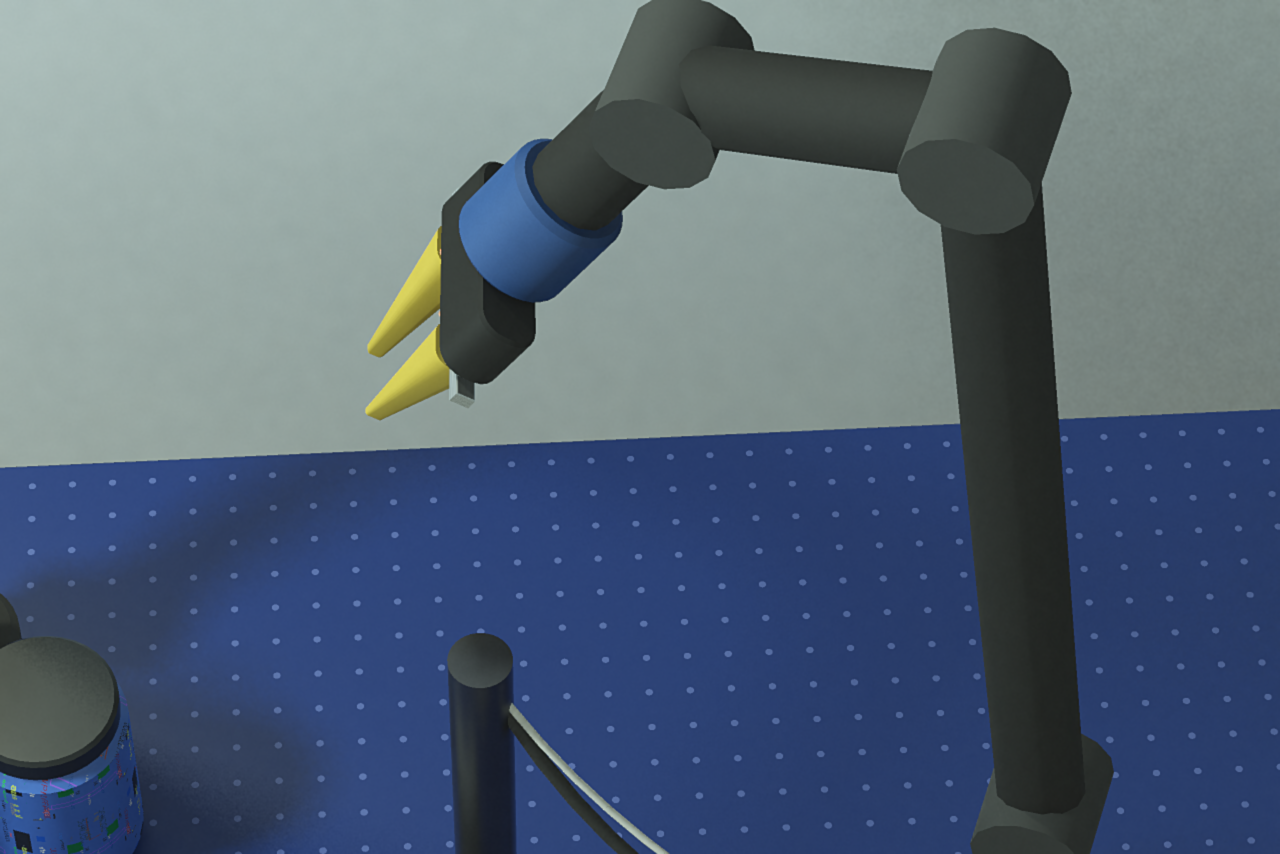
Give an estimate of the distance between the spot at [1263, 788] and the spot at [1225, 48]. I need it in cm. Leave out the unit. 55
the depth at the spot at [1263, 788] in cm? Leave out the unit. 225
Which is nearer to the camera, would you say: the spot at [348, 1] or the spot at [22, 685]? spot at [22, 685]
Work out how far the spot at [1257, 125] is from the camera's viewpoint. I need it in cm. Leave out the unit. 268
